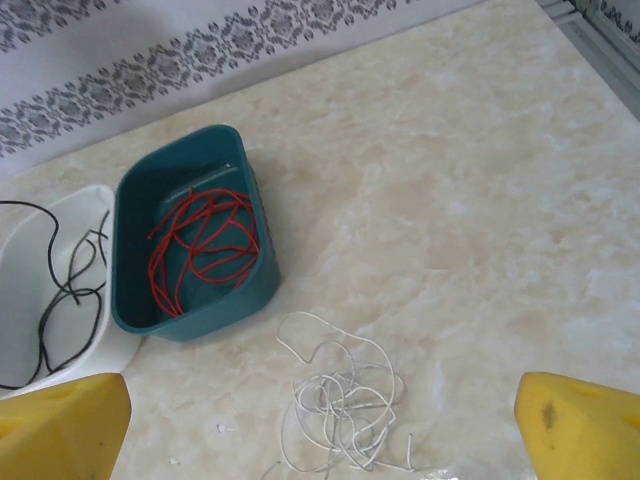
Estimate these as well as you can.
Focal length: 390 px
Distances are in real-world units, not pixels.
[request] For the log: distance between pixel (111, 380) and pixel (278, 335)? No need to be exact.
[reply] Roughly 29 centimetres
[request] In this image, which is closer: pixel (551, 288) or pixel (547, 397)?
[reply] Pixel (547, 397)
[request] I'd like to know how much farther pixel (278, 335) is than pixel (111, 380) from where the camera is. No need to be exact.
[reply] Roughly 29 centimetres
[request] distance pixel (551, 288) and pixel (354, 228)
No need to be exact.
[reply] Roughly 19 centimetres
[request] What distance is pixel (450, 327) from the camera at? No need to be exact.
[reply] Roughly 33 centimetres
